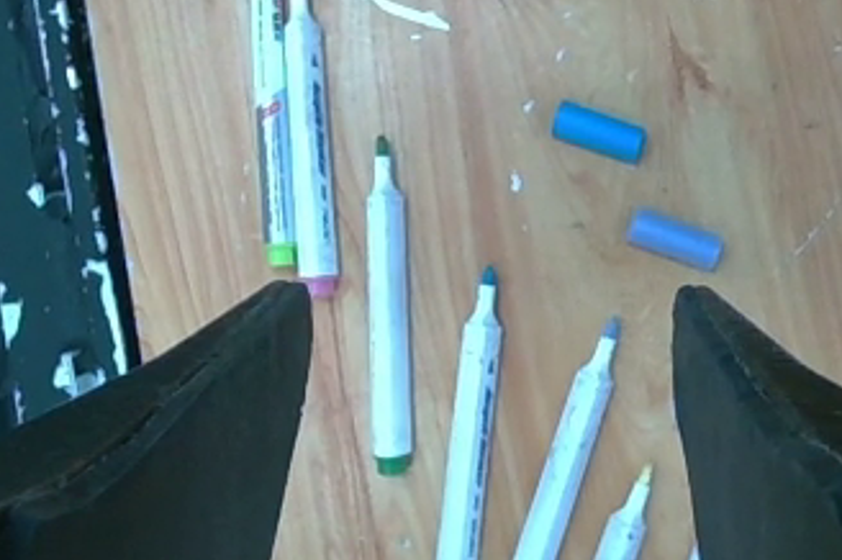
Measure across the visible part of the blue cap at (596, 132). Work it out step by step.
Real size ≈ 3.2 cm
Opposite edges: (554, 117), (643, 149)
Size in pixels = √((643 - 554)² + (149 - 117)²) = 95 px
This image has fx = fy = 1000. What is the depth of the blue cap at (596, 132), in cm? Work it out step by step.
Distance = focal length · real size / size in pixels = 1000 · 3.2 / 95 = 33.7 cm
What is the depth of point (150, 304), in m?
0.34
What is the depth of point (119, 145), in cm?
34.7
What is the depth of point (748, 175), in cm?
34.2
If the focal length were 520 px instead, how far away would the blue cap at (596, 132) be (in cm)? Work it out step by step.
Distance = focal length · real size / size in pixels = 520 · 3.2 / 95 = 17.5 cm
